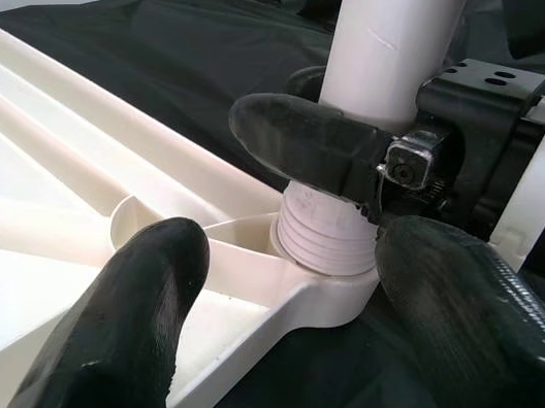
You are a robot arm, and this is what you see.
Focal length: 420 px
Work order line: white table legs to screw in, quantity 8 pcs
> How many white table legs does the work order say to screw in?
The work order says to screw in 8 pcs.
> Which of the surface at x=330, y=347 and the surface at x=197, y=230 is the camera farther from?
the surface at x=330, y=347
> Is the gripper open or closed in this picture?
The gripper's dark fingers are open, with a gap between them.
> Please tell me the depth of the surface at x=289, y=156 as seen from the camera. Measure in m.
0.133 meters
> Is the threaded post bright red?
No, it's white.
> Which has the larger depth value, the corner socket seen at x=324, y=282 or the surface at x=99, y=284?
the corner socket seen at x=324, y=282
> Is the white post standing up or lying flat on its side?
Standing up, slightly tilted in view.
